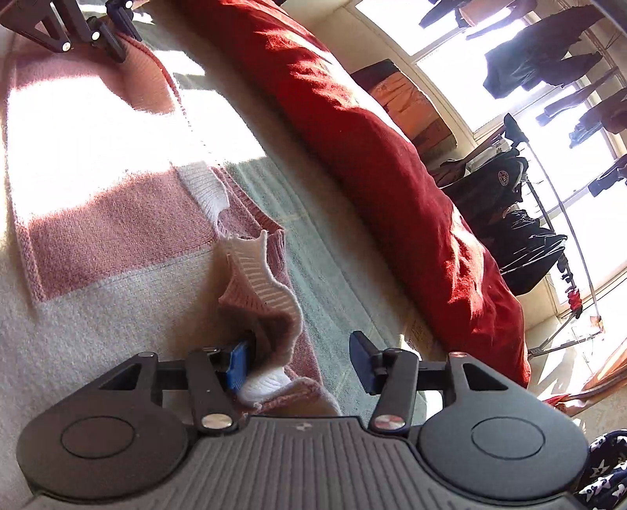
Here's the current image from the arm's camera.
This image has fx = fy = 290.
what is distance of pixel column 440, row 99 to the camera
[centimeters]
174.9
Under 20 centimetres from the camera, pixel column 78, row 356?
Yes.
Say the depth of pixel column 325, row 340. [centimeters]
25.6
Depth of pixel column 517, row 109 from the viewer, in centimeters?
150.9
